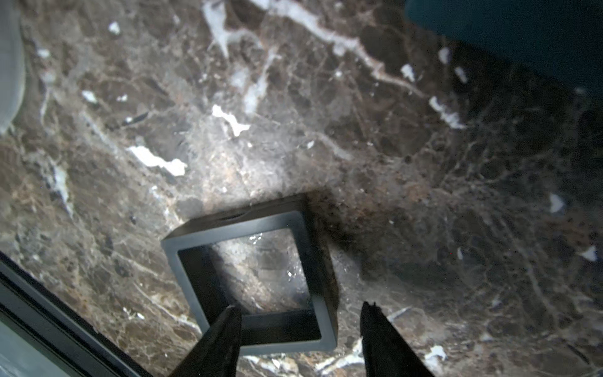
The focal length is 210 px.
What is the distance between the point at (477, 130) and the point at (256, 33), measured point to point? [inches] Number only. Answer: 3.8
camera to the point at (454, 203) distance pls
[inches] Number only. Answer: 3.7
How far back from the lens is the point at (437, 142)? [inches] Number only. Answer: 3.4
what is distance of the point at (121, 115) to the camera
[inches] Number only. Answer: 4.1
